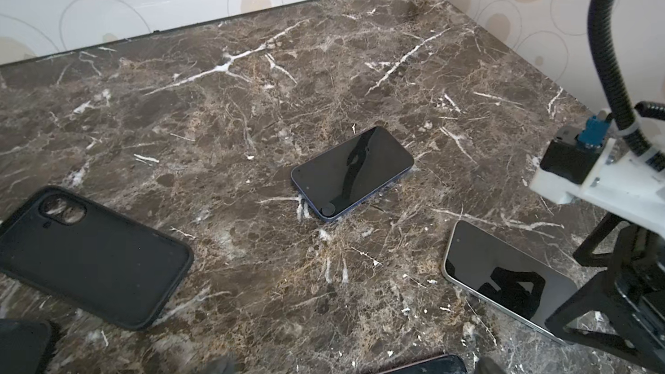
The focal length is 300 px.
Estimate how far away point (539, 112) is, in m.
0.49
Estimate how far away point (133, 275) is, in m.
0.26
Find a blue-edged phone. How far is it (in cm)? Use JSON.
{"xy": [342, 175], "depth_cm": 34.2}
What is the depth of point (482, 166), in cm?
40.5
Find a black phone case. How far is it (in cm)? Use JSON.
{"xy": [106, 263], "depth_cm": 25.9}
